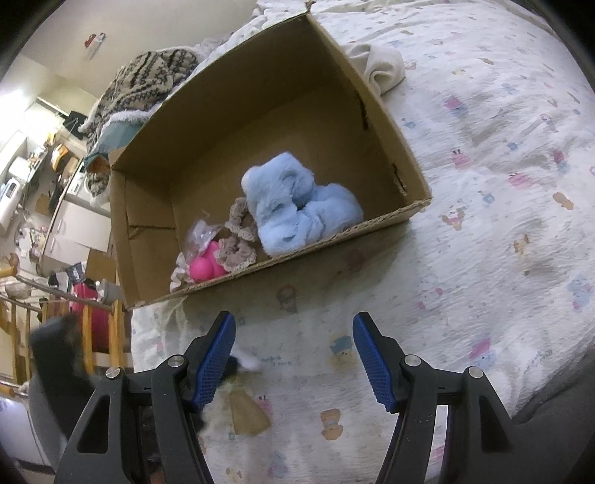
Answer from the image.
Query: Could you tell me how far apart the pink ball at (205, 266) and pixel (313, 239) really are in cm? Reply in plain English.
Result: As the crow flies, the pink ball at (205, 266) to pixel (313, 239) is 13 cm.
Query: Distance from the pale blue fluffy toy at (298, 203) to pixel (482, 280) in cm? Reply in plain English.
Result: The estimated distance from the pale blue fluffy toy at (298, 203) to pixel (482, 280) is 15 cm.
Query: The pink ball at (205, 266) or pixel (482, 280): which one is farther away from the camera? Reply in plain English.
Result: Between pixel (482, 280) and the pink ball at (205, 266), the one that lies farther from the camera is the pink ball at (205, 266).
Query: Under 13 cm from the camera, the pale blue fluffy toy at (298, 203)?
Result: no
